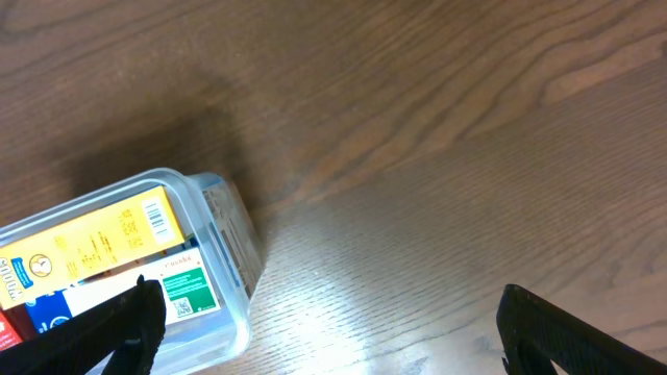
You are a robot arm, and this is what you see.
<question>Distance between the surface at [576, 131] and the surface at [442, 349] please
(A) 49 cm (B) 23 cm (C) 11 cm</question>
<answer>B</answer>
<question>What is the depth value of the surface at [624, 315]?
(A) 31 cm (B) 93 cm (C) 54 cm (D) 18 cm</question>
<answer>A</answer>
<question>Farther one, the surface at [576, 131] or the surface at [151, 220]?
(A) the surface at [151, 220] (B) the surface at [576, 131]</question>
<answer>B</answer>
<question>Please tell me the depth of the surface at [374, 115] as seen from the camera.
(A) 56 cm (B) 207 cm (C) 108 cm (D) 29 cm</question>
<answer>D</answer>
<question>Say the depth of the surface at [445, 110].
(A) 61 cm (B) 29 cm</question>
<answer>B</answer>
